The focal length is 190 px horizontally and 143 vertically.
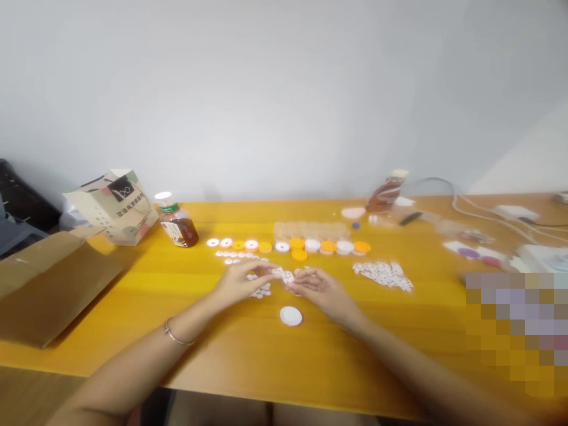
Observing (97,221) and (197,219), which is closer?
(97,221)

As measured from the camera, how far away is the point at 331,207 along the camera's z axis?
2.240 feet

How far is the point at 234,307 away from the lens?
0.336 metres

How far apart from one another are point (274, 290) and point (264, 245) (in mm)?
141

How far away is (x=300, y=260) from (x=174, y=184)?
120.5 centimetres

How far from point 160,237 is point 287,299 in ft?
1.296

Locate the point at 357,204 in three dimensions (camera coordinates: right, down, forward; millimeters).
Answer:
(229, -36, 706)

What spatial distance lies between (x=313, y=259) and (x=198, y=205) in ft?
1.505

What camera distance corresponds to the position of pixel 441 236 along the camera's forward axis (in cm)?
57.3

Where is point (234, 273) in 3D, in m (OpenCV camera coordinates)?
(-0.076, 0.126, 0.283)

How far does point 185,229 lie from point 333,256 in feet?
1.171

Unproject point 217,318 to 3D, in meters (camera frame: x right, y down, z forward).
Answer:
(-0.117, 0.251, 0.314)

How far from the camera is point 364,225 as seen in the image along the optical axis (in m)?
0.587

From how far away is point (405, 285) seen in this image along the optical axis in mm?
430

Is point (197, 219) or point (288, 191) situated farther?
point (288, 191)

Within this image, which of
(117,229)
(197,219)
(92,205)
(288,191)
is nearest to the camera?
(92,205)

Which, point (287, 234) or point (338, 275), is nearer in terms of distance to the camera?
point (338, 275)

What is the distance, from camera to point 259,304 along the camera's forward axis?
0.347 meters

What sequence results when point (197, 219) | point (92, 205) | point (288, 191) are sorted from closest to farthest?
1. point (92, 205)
2. point (197, 219)
3. point (288, 191)

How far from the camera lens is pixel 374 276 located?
439 mm

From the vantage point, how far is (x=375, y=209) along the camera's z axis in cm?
65.8

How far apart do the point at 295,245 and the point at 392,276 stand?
0.194 metres

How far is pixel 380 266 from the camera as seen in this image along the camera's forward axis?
46.5 centimetres
